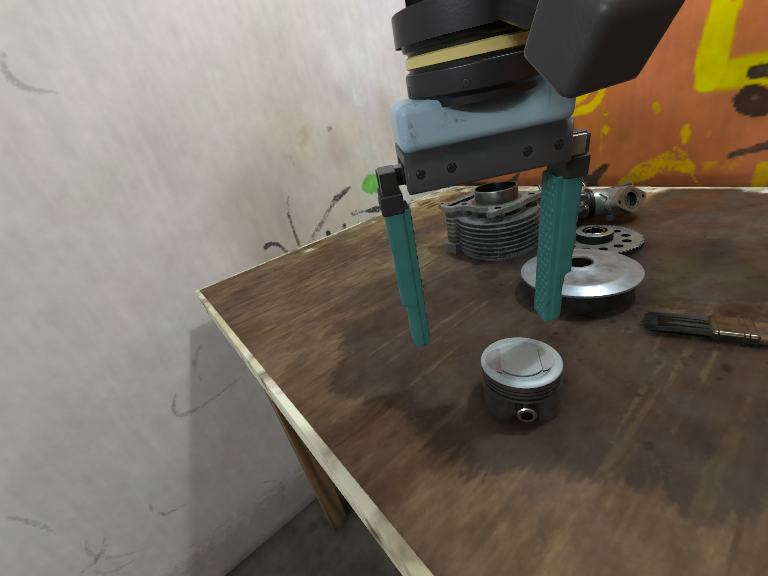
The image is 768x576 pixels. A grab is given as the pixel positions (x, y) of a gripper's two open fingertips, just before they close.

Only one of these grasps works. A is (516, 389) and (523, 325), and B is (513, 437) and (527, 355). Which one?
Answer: B

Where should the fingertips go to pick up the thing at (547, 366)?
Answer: [[469, 386], [578, 393]]

